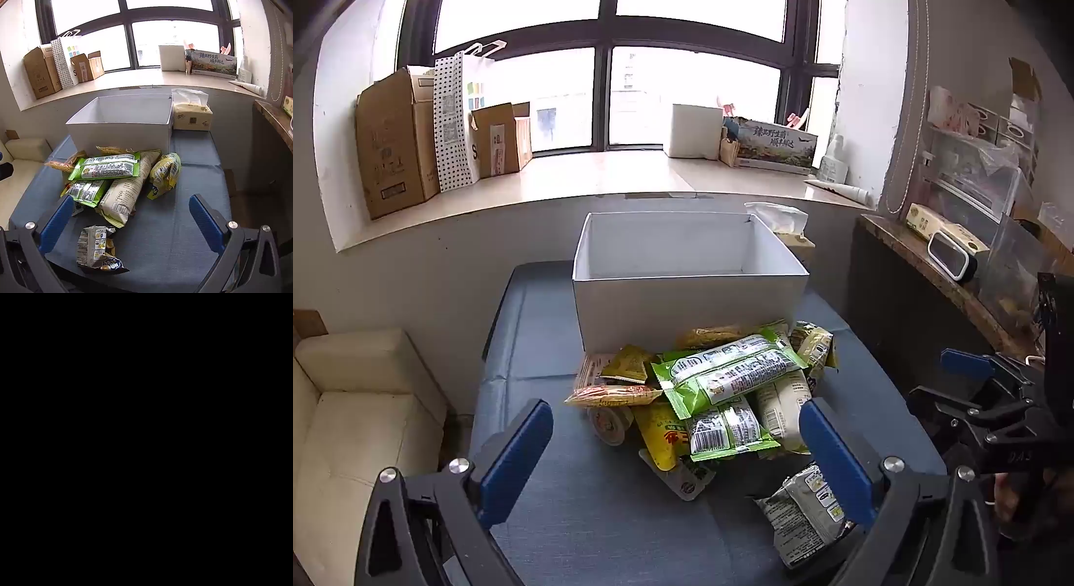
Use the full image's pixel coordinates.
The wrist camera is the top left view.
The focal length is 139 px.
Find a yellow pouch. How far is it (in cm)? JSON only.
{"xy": [165, 173], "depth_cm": 25.9}
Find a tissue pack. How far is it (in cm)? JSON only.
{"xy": [193, 117], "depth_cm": 41.2}
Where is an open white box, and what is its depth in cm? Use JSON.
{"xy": [119, 132], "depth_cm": 32.8}
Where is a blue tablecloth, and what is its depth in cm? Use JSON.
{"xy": [178, 225], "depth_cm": 23.4}
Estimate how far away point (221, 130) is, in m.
0.539
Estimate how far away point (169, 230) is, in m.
0.232
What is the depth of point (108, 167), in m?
0.275
